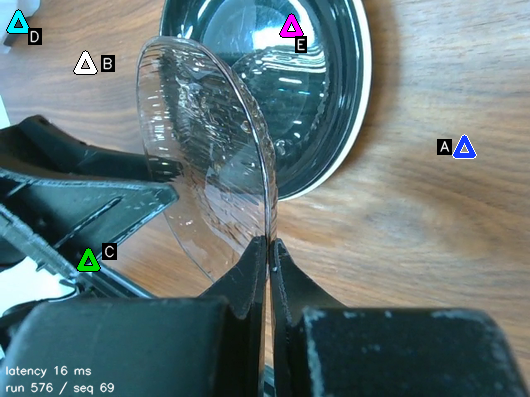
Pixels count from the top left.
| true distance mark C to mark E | 19.0 cm |
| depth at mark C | 21.3 cm |
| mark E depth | 17.0 cm |
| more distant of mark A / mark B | mark B |
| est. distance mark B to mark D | 15.5 cm |
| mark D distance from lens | 41.0 cm |
